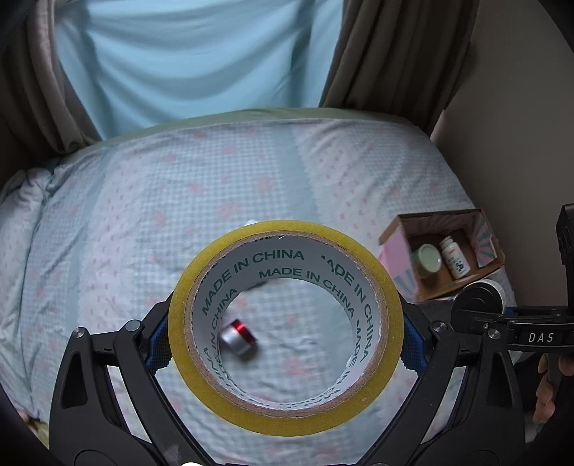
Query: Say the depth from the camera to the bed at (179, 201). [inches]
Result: 19.0 inches.
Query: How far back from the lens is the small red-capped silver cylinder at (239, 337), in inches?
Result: 12.1 inches.
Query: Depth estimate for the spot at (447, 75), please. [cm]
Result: 59.7 centimeters.
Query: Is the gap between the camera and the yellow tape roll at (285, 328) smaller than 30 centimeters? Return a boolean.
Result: False
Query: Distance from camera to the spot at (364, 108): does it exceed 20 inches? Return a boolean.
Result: True
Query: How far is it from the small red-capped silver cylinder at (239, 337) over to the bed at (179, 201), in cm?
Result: 34.0 centimeters.
